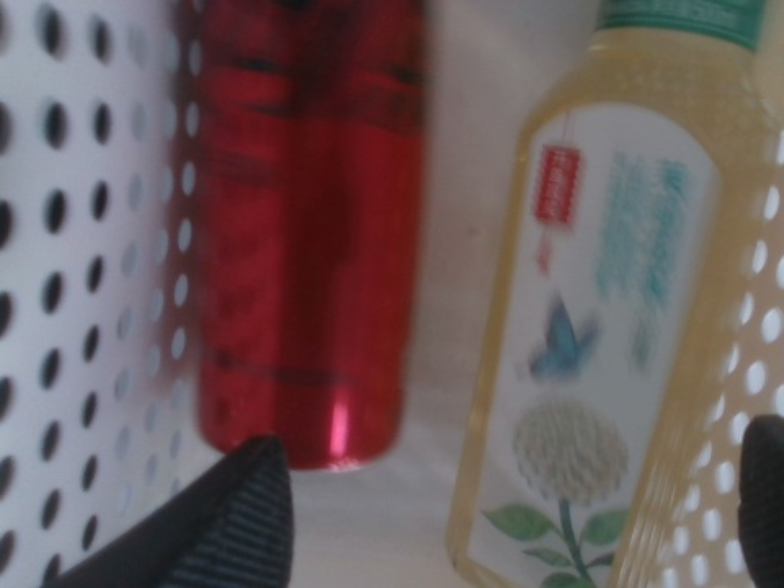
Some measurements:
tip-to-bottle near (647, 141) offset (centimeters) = right 3.1, then up 4.4, then forward 7.3
